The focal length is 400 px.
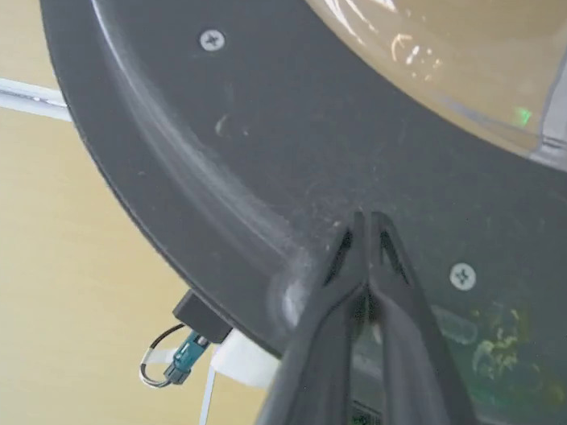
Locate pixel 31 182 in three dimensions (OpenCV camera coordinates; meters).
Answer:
(-0.519, -0.065, 0.926)

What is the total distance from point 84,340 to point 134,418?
20.7 centimetres

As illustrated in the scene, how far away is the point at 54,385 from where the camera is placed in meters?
0.983

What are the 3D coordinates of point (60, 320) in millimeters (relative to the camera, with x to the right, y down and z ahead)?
(-473, 233, 956)

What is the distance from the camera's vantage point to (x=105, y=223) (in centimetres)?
92.2

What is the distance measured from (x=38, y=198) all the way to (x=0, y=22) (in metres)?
0.365

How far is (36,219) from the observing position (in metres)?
0.936

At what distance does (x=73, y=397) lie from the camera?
38.63 inches

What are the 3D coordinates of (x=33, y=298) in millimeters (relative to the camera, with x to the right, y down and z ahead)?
(-529, 184, 958)

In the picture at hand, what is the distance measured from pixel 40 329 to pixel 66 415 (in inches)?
8.19

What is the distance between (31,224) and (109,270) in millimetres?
186

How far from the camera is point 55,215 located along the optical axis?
93.0cm

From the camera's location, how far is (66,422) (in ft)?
3.251

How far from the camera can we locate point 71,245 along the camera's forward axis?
3.057 feet

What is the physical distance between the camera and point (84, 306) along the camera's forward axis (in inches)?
37.10

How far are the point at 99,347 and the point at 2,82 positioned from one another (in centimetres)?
59.1

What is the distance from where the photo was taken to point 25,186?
930 millimetres

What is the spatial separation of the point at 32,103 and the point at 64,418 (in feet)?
2.292
